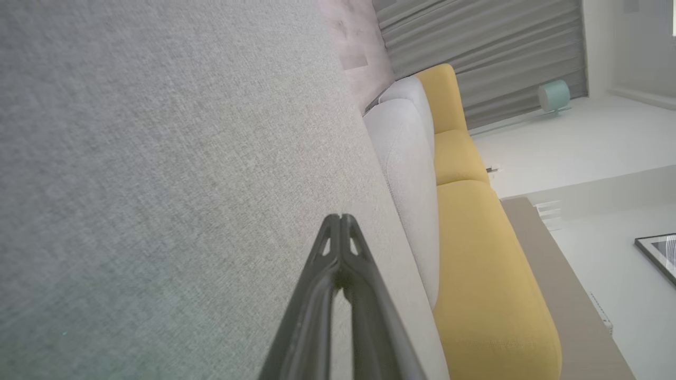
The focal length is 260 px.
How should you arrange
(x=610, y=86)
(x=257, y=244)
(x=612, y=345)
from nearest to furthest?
(x=257, y=244), (x=612, y=345), (x=610, y=86)

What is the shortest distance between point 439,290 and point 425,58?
321.4cm

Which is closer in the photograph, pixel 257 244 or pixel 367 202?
pixel 257 244

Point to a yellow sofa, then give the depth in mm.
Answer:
[475,253], 1068 mm

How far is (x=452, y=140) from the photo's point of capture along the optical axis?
7.849 ft

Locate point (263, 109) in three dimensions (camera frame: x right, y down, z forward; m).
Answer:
(-0.052, -0.065, 0.183)

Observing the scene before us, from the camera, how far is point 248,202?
0.513 ft

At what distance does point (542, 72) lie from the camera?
9.722 feet

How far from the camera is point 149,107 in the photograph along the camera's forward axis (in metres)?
0.118

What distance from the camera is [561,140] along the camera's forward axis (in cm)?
227.3

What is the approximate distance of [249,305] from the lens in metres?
0.145

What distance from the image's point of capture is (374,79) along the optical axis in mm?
2262

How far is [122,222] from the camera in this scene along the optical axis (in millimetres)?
103

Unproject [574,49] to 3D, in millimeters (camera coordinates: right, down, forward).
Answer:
(2679, -1722, 2765)

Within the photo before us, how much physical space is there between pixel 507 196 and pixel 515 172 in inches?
14.96

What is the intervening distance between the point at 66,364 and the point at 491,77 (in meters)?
3.990

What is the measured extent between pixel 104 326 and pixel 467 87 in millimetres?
3927

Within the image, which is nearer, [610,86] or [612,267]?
[612,267]
